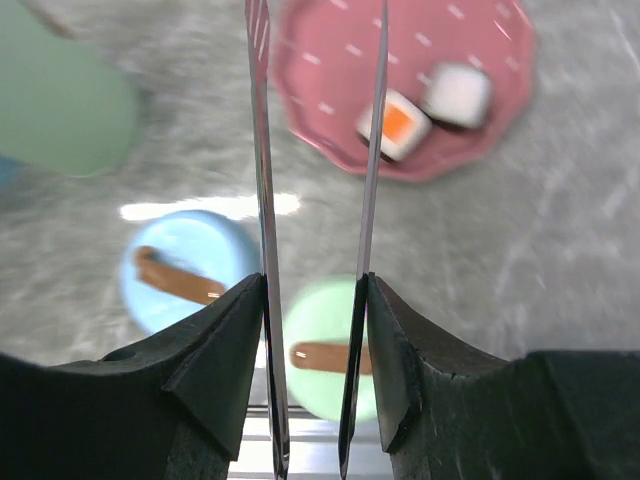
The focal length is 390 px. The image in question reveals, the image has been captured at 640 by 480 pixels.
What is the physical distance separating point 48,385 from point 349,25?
337 millimetres

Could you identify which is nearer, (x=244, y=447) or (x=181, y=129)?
(x=244, y=447)

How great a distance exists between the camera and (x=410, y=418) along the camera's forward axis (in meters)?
0.069

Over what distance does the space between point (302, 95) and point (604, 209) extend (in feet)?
0.816

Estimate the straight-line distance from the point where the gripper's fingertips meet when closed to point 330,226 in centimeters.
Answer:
17.0

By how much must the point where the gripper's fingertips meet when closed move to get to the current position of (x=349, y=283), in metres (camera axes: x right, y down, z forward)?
(0.022, 0.016, 0.146)

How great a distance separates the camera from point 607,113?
29.9 cm

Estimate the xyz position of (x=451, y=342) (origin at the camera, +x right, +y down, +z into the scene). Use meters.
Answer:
(0.027, 0.023, 0.086)

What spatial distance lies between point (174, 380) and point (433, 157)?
27.0 cm

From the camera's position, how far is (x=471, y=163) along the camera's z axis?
12.12 inches

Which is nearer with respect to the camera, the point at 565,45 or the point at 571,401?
the point at 571,401

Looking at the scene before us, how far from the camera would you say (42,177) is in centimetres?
35.0

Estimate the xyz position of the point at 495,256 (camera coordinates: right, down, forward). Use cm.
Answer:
(12.9, 1.4, 30.1)

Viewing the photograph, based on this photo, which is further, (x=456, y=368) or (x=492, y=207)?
(x=492, y=207)

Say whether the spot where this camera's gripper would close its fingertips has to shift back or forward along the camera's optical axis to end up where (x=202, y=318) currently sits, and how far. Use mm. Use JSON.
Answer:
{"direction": "back", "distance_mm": 48}

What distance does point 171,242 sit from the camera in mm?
306

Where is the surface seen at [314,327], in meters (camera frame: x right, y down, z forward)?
(-0.010, 0.066, 0.290)

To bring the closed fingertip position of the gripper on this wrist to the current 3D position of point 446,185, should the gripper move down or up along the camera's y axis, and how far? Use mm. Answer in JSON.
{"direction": "up", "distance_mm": 59}

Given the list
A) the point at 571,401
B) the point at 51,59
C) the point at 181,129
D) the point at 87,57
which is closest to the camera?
the point at 571,401

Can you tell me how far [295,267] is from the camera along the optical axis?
12.51 inches

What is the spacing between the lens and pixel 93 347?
1.092 feet

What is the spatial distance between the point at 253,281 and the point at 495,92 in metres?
0.256

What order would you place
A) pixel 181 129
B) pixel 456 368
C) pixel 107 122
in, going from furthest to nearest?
1. pixel 181 129
2. pixel 107 122
3. pixel 456 368

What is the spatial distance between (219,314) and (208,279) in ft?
0.666

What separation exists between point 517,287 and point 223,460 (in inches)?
10.40

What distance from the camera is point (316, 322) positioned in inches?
11.45

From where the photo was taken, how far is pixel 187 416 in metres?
0.072
